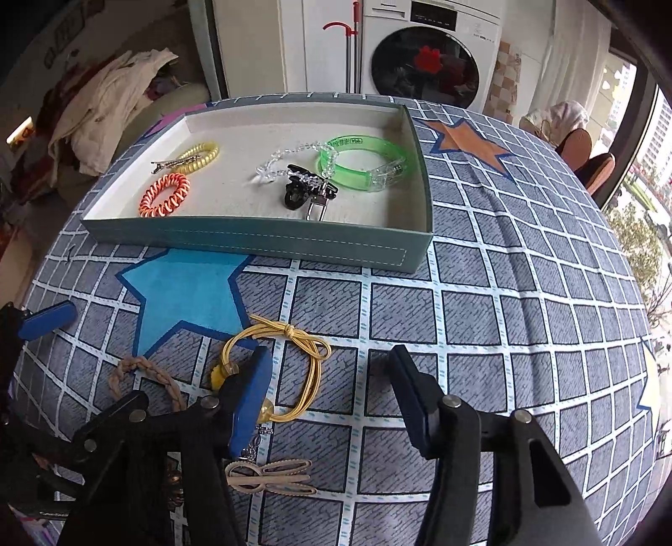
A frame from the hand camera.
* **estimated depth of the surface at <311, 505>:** 3.4 inches
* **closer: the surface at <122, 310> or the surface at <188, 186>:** the surface at <122, 310>
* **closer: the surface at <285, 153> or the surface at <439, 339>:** the surface at <439, 339>
